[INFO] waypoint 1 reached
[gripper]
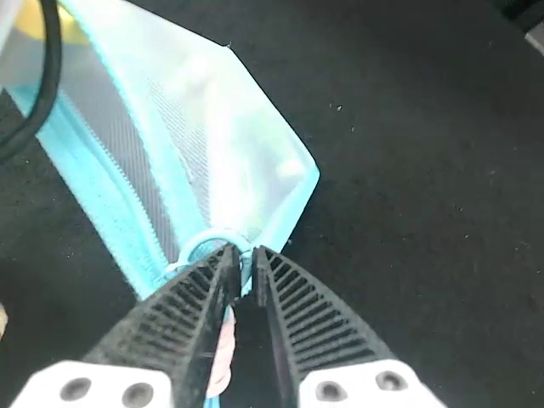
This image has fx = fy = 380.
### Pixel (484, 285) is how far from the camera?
12.4 inches

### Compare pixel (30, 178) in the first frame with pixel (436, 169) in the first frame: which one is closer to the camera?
Pixel (30, 178) in the first frame

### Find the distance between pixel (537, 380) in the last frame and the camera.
11.8 inches

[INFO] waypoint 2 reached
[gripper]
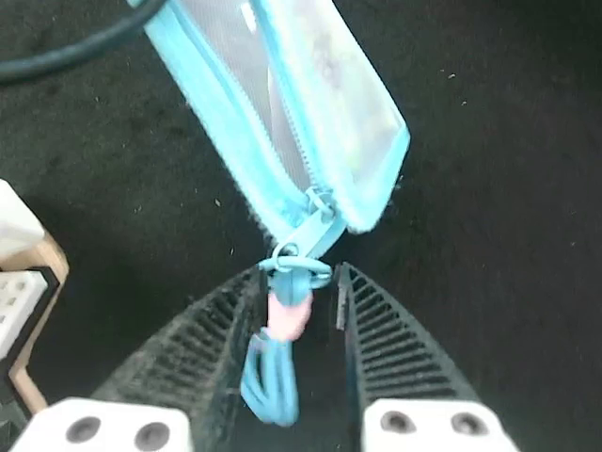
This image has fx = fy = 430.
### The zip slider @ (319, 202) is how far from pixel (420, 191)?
7.1 inches

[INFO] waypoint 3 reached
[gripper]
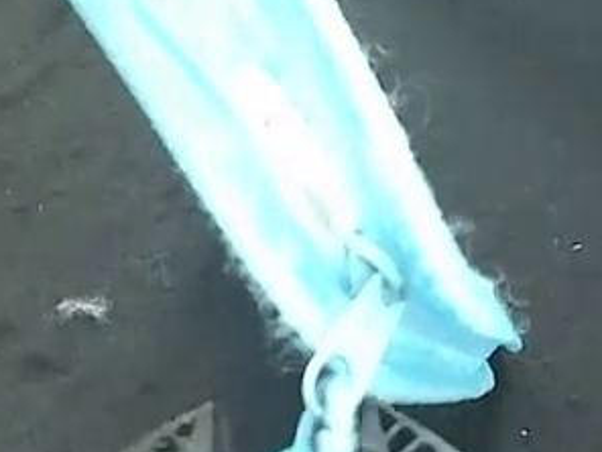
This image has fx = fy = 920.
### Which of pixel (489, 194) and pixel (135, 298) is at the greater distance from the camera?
Pixel (489, 194)

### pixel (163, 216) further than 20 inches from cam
No

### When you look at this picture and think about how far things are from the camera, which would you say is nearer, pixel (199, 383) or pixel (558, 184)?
Pixel (199, 383)

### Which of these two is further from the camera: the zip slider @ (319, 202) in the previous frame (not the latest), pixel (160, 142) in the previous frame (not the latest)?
Pixel (160, 142) in the previous frame (not the latest)

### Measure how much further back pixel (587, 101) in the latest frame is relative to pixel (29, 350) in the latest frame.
4.3 inches

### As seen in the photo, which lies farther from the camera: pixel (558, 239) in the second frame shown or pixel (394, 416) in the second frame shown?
Pixel (558, 239) in the second frame shown

